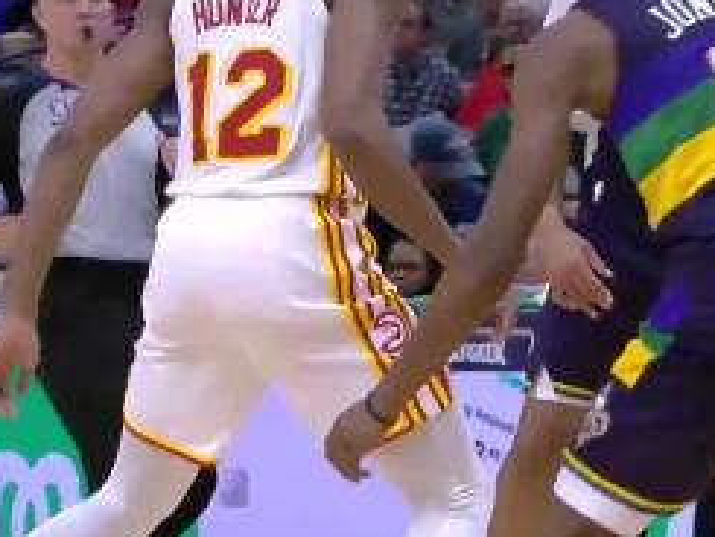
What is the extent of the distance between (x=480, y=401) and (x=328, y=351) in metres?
3.74

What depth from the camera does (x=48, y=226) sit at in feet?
23.5

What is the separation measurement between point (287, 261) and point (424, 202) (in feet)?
0.98

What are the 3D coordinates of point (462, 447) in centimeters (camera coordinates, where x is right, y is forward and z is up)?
(21, 700, -36)

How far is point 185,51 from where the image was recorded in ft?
23.4

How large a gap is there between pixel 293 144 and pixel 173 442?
66cm

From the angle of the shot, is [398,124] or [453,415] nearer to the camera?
[453,415]

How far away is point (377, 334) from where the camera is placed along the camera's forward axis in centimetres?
693

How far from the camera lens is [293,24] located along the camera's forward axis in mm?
7001

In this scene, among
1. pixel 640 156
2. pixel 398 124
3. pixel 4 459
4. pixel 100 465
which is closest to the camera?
pixel 640 156

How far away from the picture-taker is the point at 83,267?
9.29 meters

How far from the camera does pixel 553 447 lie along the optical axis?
24.4ft

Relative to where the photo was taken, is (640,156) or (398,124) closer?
(640,156)

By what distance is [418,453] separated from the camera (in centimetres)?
695

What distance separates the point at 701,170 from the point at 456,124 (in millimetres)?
8021

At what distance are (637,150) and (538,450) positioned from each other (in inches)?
54.0

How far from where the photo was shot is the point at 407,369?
6.28 meters

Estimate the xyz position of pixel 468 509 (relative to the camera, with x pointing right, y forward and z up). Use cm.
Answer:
(23, 703, -49)

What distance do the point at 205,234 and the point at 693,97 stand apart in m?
1.22

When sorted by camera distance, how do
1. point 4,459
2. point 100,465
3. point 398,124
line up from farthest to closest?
point 398,124 > point 4,459 > point 100,465

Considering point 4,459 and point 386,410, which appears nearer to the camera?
point 386,410

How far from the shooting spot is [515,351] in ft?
34.4

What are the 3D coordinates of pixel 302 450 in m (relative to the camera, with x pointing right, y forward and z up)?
(-0.18, 11.13, -0.59)
